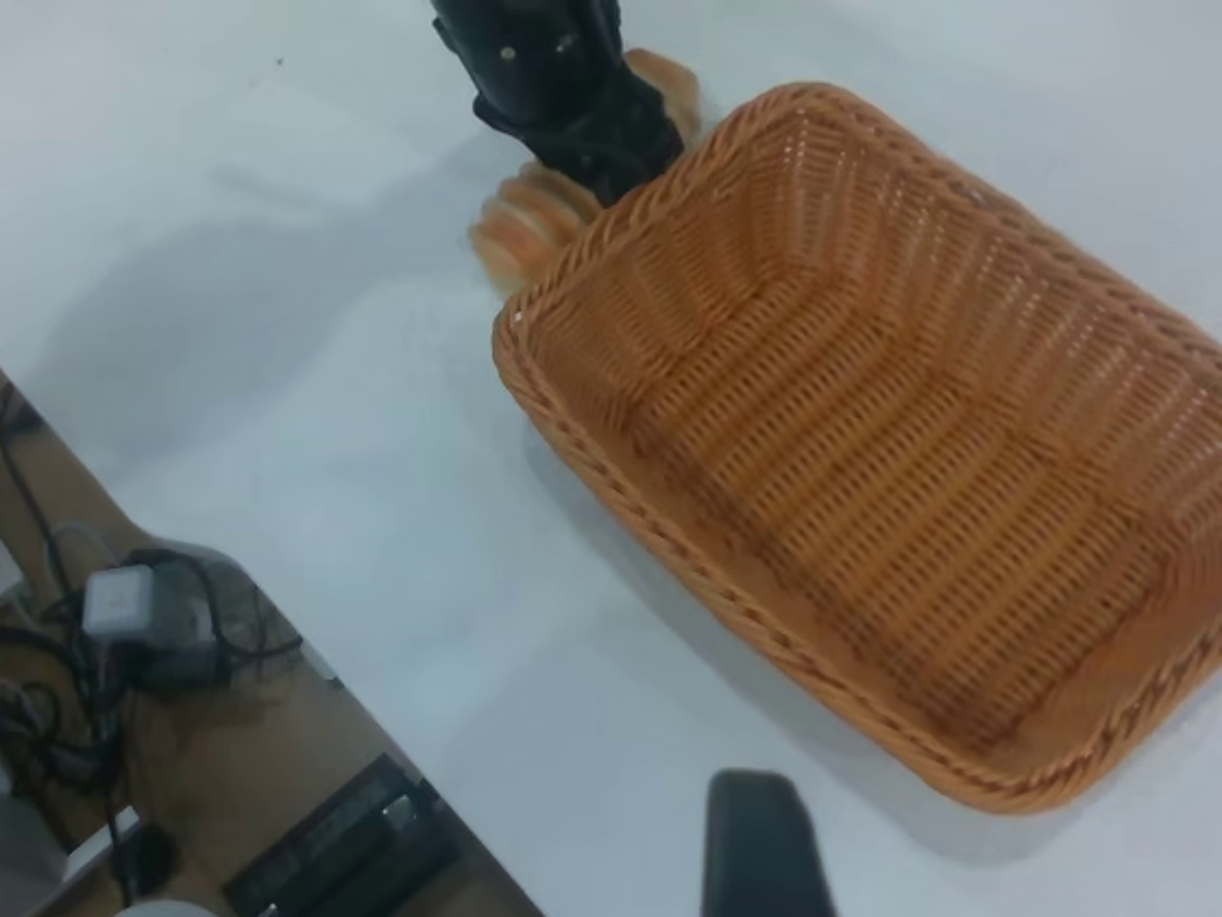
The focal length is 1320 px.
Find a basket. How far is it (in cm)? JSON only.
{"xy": [547, 404], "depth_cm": 53.4}
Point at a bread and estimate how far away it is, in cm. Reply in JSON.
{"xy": [515, 216], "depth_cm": 64.6}
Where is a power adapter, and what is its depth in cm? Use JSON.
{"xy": [118, 602], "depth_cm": 142.7}
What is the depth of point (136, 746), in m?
1.53
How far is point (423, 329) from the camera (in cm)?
66.9
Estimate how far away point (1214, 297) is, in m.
0.59
